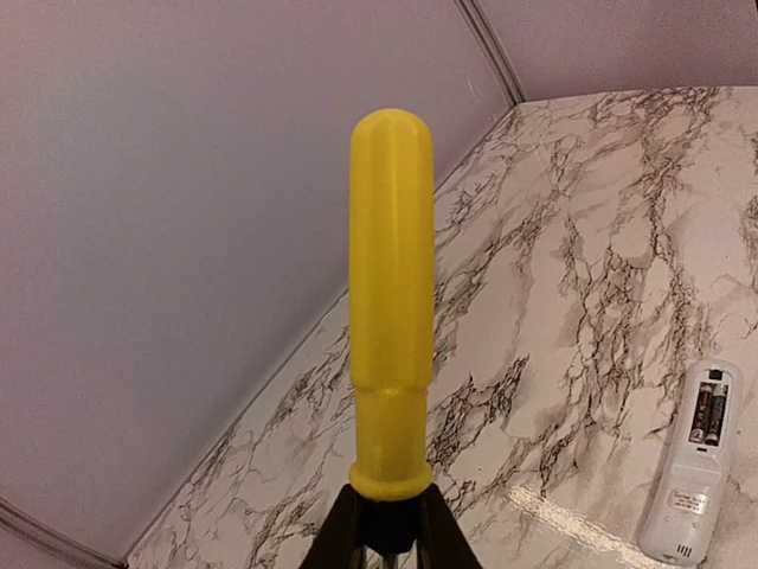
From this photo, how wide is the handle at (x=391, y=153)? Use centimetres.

Somewhere near 1.6 cm.

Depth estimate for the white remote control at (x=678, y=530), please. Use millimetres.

Approximately 161 mm.

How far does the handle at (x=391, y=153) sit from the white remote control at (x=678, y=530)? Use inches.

Estimated: 9.9 in.

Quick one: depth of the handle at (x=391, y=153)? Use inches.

The camera is 2.8 in from the handle at (x=391, y=153).

